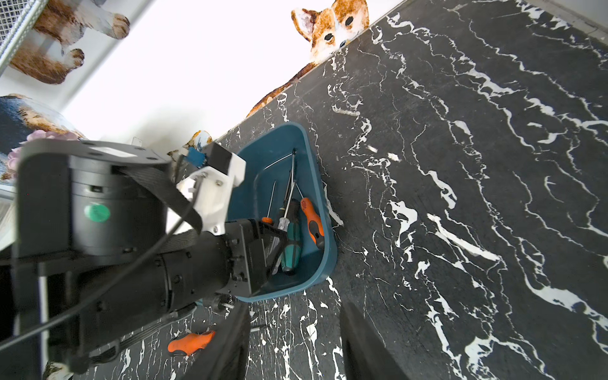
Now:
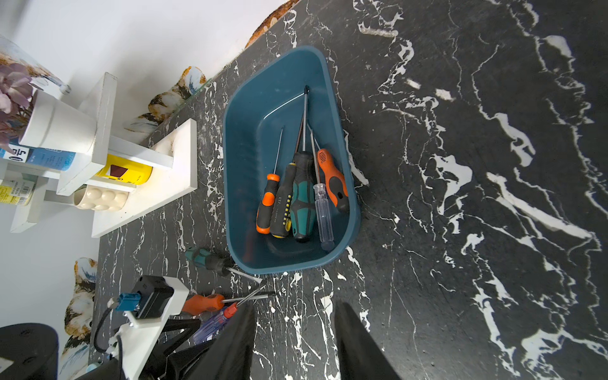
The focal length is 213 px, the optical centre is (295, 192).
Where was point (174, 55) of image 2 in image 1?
[187, 123]
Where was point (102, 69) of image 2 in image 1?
[127, 133]
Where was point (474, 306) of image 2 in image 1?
[428, 322]
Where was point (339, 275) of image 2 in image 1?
[322, 304]
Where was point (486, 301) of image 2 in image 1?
[436, 316]
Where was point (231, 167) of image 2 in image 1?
[232, 212]
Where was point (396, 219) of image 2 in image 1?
[365, 252]
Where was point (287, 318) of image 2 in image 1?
[276, 349]
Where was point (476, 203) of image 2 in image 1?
[421, 237]
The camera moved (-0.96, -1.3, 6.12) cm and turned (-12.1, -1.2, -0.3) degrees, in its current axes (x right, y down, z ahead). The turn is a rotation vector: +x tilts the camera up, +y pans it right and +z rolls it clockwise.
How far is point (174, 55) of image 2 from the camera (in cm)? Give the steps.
Match in image 1: (187, 123)
Lens distortion: small, but non-square pixels can throw off triangulation
Depth ≈ 45.4 cm
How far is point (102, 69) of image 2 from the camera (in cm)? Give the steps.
Match in image 1: (127, 133)
Lens distortion: small, but non-square pixels can throw off triangulation
Depth ≈ 45.1 cm
